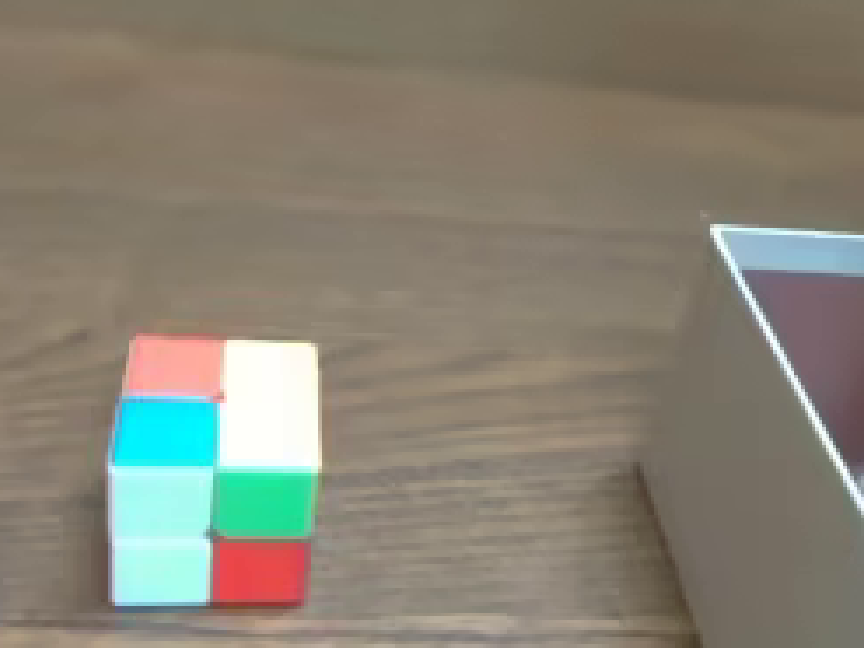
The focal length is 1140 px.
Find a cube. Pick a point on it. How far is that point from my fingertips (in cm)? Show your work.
Where the fingertips would meet: at (501, 599), depth ≈ 9.5 cm
Cube: at (215, 425), depth ≈ 28.1 cm
Ahead = object depth - fingertip depth = 28.1 - 9.5 = 18.6 cm
Right of the fingertips ≈ -7.3 cm
Down from the fingertips ≈ 2.3 cm
Total distance = √(ahead² + right² + down²) = √(18.6² + (-7.3)² + 2.3²) = 20.1 cm
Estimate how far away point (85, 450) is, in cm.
33.5
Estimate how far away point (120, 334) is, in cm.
38.2
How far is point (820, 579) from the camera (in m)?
0.246
